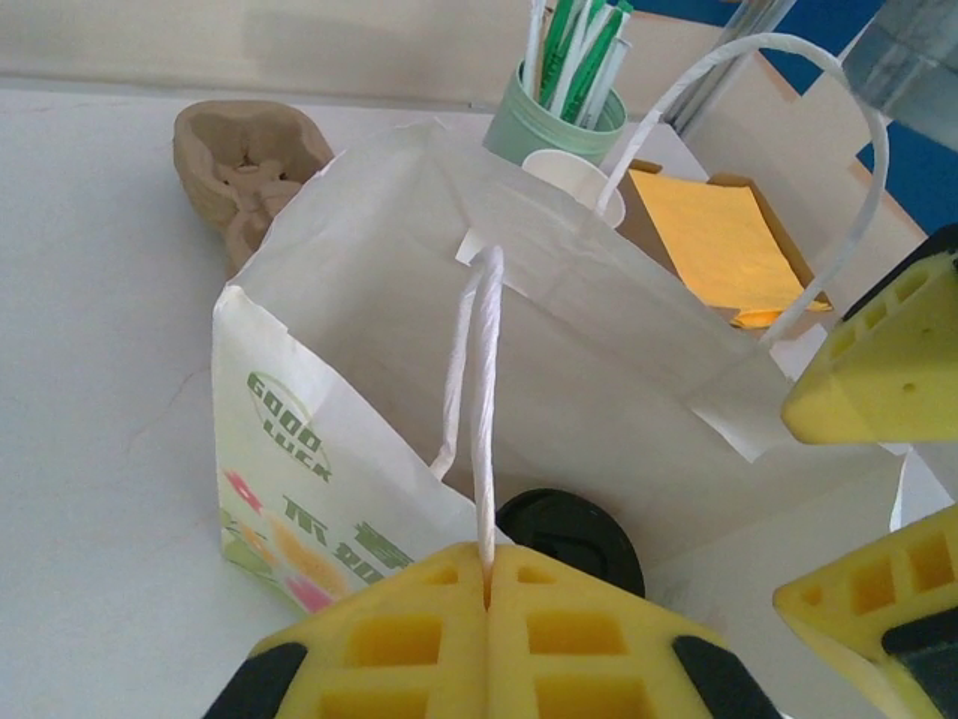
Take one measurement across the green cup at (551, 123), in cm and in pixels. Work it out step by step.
Real size ≈ 10.0 cm
Edge pixels: (498, 109), (615, 141)
Apparent size = √((615 − 498)² + (141 − 109)²) = 121 px
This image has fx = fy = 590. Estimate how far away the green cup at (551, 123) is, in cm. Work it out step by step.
Depth = focal length × real size / apparent size = 590 × 10.0 / 121 = 48.8 cm
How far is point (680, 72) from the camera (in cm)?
84.5
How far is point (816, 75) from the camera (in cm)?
75.0
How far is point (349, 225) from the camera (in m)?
0.215
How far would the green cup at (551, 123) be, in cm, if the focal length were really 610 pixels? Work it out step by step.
Depth = focal length × real size / apparent size = 610 × 10.0 / 121 = 50.4 cm
